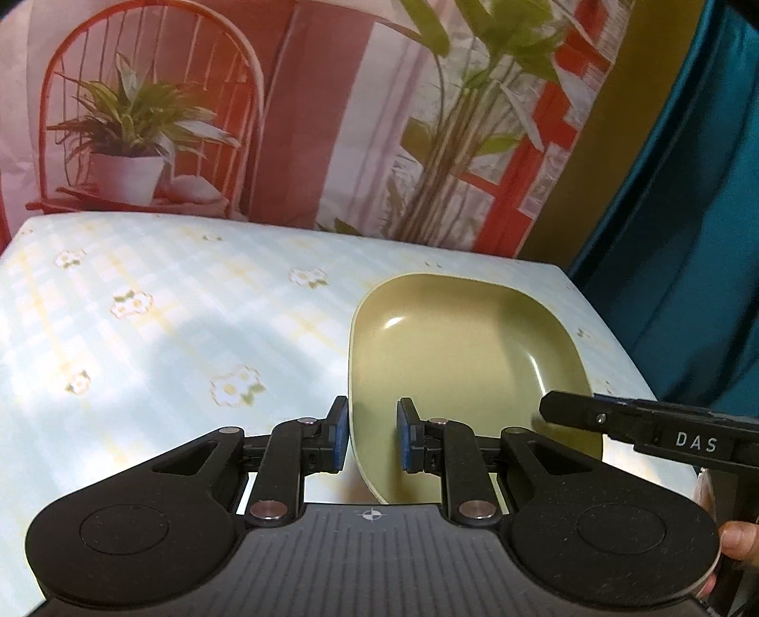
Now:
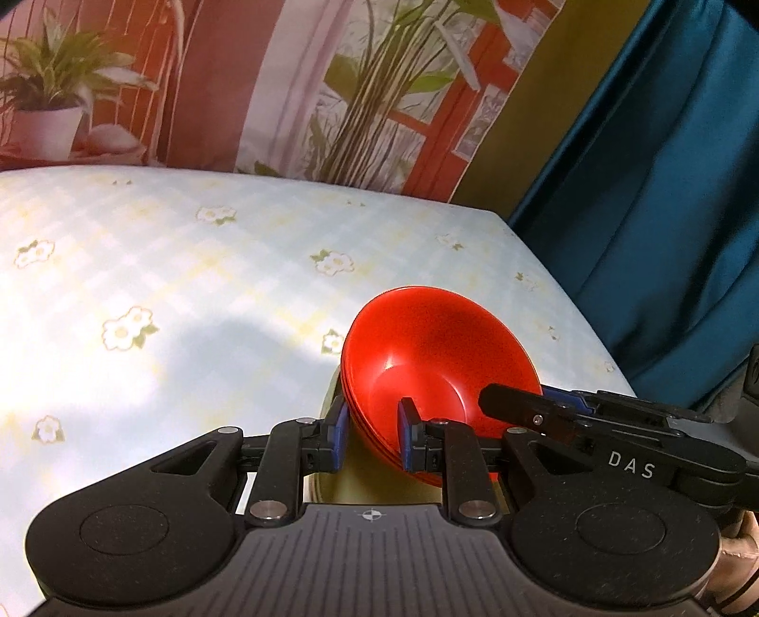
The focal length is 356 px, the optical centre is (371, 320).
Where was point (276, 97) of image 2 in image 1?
[355, 158]
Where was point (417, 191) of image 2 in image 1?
[486, 248]
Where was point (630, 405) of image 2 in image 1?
moved
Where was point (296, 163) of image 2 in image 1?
[373, 221]
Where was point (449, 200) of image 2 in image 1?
[515, 255]
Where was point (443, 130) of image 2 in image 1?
[510, 190]
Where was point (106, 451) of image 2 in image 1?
hidden
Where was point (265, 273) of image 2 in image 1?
hidden
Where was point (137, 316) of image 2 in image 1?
[244, 375]
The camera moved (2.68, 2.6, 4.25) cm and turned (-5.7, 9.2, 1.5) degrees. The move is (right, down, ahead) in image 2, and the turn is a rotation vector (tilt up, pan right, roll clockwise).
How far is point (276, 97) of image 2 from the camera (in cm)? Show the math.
Match in image 1: (355, 158)
Lens distortion: too large to triangulate
Depth ~ 42.2 cm
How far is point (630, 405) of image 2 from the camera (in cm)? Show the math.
Match in image 1: it moved, so can't triangulate
Depth ~ 18.0 cm
